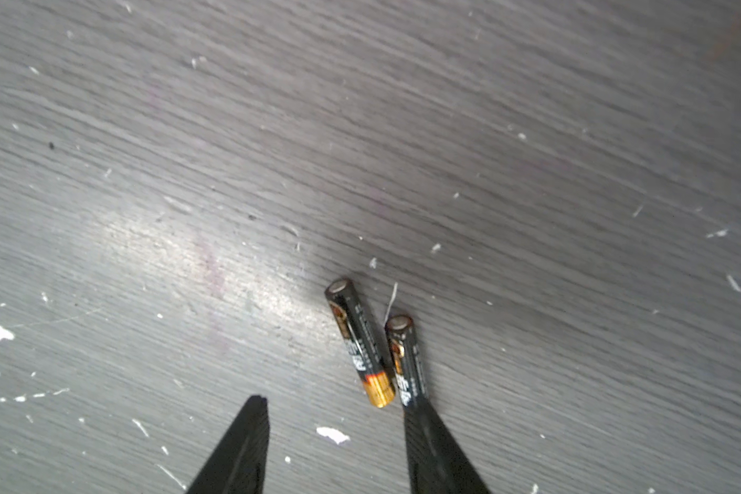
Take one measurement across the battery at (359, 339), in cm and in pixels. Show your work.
Actual span ≈ 4.5 cm
Edges: (335, 280), (387, 403)
Span in the image = √((387 - 335)² + (403 - 280)²) = 134 px
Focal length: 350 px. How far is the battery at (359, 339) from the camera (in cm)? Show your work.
Distance = focal length × actual span / span in the image = 350 × 4.5 / 134 = 11.8 cm
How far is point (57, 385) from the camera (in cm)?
14.4
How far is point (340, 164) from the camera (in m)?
0.114
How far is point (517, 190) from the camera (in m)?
0.112
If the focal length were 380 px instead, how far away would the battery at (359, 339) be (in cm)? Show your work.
Distance = focal length × actual span / span in the image = 380 × 4.5 / 134 = 12.8 cm
